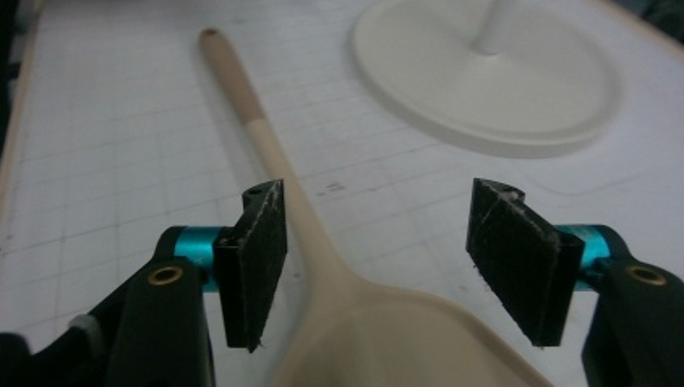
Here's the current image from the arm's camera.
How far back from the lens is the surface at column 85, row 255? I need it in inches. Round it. 6in.
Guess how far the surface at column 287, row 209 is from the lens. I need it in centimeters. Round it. 19cm.
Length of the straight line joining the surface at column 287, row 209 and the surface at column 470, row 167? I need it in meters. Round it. 0.11m.
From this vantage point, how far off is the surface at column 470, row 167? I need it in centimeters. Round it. 21cm.
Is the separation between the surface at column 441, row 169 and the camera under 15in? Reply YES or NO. YES.
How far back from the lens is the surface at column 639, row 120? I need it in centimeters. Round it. 26cm.
